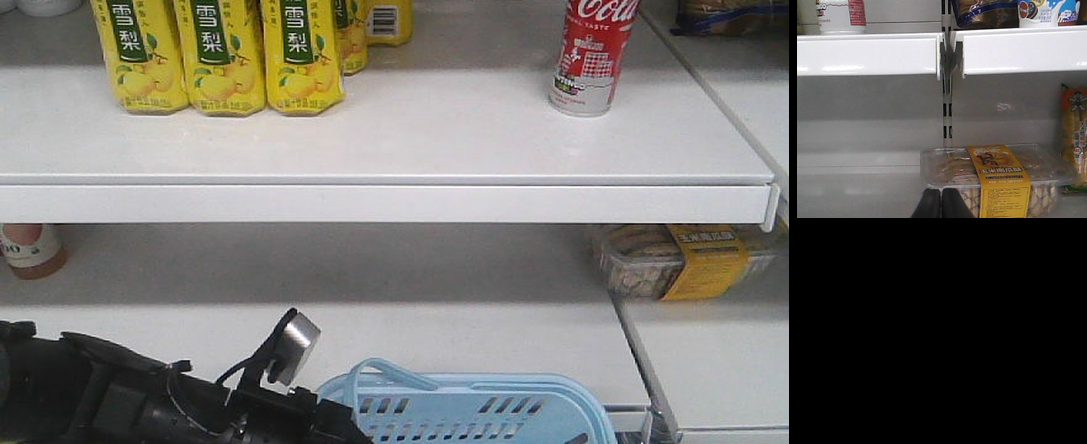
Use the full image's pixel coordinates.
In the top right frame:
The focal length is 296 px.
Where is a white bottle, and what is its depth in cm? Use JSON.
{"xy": [840, 14], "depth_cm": 31.9}
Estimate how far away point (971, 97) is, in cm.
60.6
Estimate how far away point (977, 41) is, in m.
0.215
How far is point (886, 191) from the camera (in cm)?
60.0
